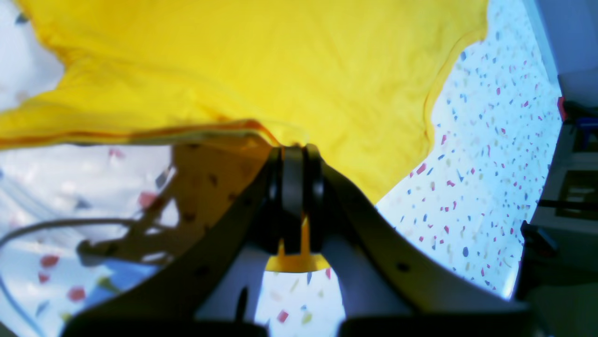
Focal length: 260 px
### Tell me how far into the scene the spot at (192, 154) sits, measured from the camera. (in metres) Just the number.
0.17

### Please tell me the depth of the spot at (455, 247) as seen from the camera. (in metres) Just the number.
0.35

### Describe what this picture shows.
A black gripper reaches over a piece of yellow cloth spread on a white surface dotted with small colourful marks.

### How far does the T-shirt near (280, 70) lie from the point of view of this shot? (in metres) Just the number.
0.20

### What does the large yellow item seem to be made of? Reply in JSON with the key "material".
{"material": "fabric"}

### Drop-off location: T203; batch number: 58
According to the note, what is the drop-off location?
T203

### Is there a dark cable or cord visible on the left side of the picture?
Yes, a dark cord curves in from the left side.

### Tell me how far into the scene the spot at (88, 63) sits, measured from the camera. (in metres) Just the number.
0.14

